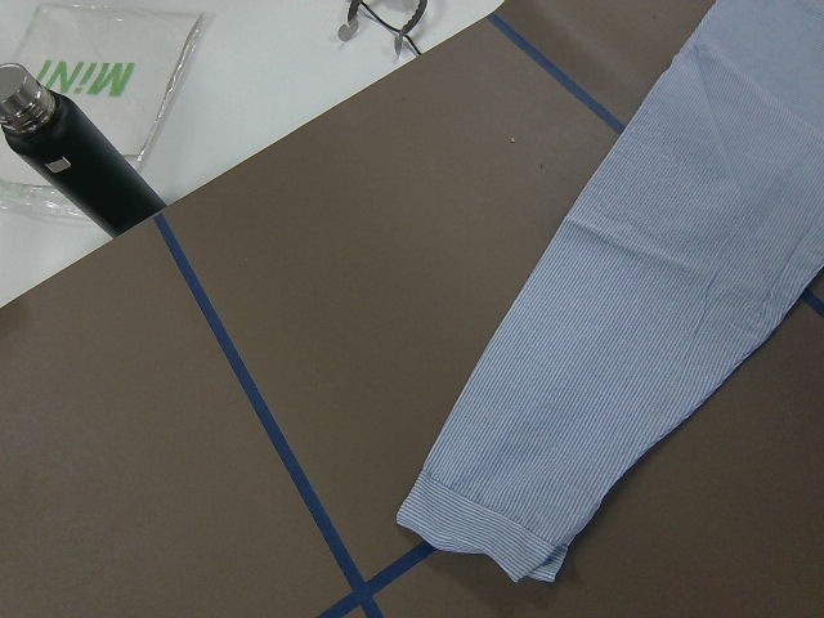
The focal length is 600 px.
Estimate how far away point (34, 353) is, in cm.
53.7
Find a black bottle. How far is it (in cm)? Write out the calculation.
Location: (46, 129)
Edges: (45, 177), (92, 125)
Apparent span = sqrt((92 - 45)^2 + (177 - 125)^2) = 70 px
Actual span ≈ 6.5 cm
Depth = focal length * actual span / apparent span = 600 * 6.5 / 70 = 55.7 cm
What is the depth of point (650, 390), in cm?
44.7
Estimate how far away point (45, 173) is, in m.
0.560
